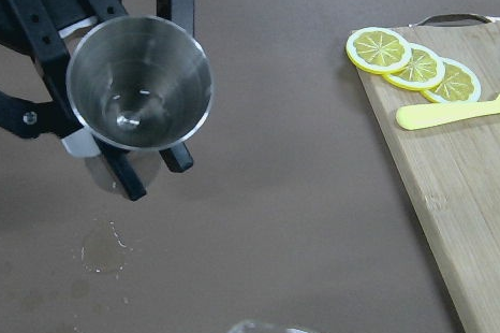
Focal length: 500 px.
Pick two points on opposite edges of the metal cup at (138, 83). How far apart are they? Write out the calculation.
Actual span ≈ 5.1 cm
Opposite edges: (67, 83), (211, 83)
Span in the image = 211 − 67 = 144 px
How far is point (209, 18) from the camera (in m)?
0.489
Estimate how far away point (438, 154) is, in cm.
39.7
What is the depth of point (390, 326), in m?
0.334
